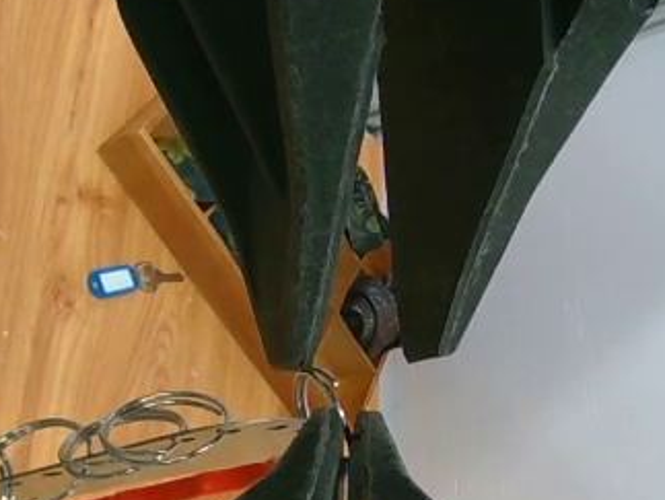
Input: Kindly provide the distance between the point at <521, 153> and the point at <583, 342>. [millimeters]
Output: Roughly 733 mm.
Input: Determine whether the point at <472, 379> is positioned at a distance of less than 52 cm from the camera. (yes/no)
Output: No.
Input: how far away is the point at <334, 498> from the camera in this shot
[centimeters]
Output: The depth is 10.6 cm.
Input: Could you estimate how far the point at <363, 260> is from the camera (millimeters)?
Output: About 877 mm.
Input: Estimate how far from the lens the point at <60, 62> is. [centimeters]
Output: 64.4 cm, roughly.
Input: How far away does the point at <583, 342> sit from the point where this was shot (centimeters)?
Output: The point at <583, 342> sits about 81.6 cm away.
